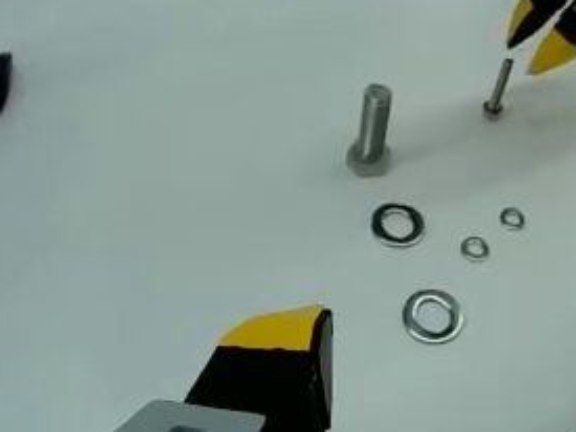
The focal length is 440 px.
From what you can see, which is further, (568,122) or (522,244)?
(568,122)

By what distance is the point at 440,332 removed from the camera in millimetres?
242

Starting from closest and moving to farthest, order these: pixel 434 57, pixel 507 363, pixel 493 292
1. pixel 507 363
2. pixel 493 292
3. pixel 434 57

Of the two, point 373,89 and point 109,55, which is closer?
point 373,89

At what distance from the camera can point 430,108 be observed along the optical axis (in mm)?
364

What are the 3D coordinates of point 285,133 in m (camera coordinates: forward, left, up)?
(0.349, 0.002, 0.064)

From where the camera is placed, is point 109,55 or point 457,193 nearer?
point 457,193

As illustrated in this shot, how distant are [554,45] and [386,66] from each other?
16.9 centimetres

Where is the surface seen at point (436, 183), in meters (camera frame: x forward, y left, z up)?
(0.312, -0.109, 0.023)

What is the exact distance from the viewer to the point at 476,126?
34.8 centimetres

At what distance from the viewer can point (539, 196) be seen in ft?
0.975

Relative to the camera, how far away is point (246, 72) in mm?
400

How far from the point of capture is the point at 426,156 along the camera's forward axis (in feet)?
1.078

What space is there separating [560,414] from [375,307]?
4.91 inches

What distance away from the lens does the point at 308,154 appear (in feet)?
1.097

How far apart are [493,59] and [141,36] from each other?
39.0cm

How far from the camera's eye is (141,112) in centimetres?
36.7

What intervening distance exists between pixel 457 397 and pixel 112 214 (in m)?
0.248

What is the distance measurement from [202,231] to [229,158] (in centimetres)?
6.7

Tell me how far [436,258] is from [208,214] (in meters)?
0.154

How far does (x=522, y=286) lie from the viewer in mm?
254

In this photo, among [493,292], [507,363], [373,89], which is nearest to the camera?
[507,363]

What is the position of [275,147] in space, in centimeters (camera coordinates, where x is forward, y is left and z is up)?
(33.9, 1.0, 5.1)
